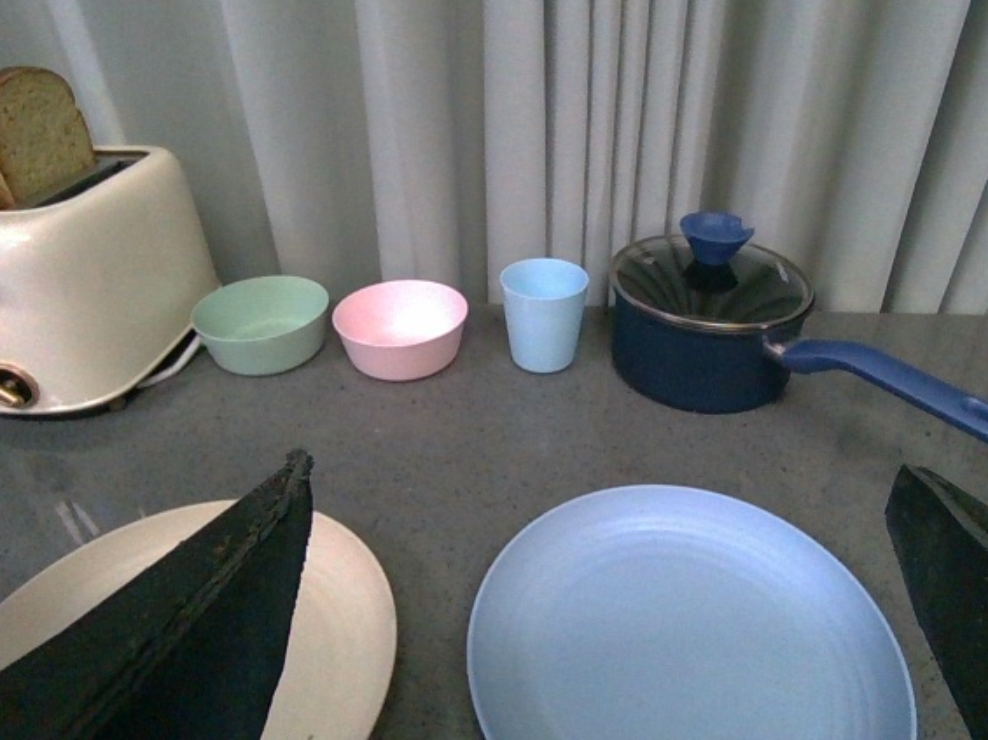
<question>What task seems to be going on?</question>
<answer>The gripper seems to be set up for handling kitchen items, but it isn't clear which one.</answer>
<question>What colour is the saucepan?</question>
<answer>Dark navy blue</answer>
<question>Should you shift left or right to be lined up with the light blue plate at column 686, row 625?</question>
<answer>right</answer>
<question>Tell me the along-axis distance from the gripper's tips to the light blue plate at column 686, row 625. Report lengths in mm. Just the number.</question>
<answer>180</answer>
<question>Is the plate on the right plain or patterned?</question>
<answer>Plain</answer>
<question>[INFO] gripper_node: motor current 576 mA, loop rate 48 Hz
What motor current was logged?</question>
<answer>The logged motor current was 576 mA.</answer>
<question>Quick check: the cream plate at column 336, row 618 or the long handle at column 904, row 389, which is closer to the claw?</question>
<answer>cream plate</answer>
